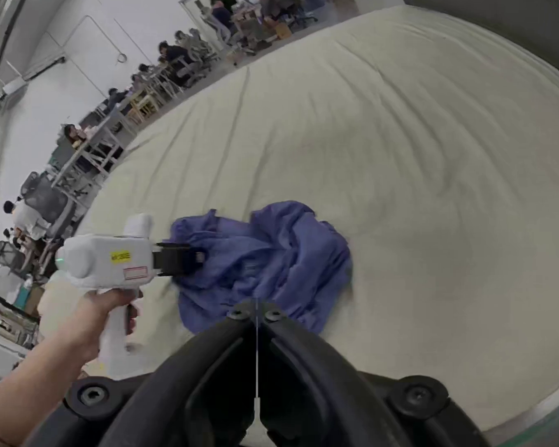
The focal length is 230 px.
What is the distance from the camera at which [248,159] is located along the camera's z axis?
1.688 ft

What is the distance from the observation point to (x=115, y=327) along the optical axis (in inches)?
9.74

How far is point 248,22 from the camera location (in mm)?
2822

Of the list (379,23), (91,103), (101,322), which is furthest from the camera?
(91,103)

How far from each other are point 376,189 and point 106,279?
38.0 cm

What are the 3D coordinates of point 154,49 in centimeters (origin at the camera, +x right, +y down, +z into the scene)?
(-376.9, -531.5, 511.6)

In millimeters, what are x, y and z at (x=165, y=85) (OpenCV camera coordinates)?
(-2544, -3094, 4234)

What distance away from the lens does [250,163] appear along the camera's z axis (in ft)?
1.662

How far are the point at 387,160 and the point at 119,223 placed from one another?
2.664ft

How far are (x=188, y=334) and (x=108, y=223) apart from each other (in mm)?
679

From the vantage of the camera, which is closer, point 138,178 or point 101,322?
point 101,322

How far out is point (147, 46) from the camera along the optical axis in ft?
16.354

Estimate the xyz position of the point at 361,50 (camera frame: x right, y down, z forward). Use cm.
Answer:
(28.1, -54.3, 58.7)

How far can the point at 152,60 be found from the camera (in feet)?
17.717

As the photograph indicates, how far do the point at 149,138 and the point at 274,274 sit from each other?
4.013 ft

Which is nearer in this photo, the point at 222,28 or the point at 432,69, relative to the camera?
the point at 432,69

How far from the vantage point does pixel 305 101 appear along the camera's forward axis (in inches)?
21.55

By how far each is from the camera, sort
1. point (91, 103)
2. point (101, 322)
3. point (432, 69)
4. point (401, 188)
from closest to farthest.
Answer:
1. point (101, 322)
2. point (401, 188)
3. point (432, 69)
4. point (91, 103)

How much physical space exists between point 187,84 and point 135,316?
5.239 m

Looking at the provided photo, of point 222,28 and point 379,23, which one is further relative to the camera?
point 222,28

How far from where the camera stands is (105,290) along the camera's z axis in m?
0.245

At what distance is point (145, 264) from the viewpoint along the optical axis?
0.273m

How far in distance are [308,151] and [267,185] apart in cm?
10.5
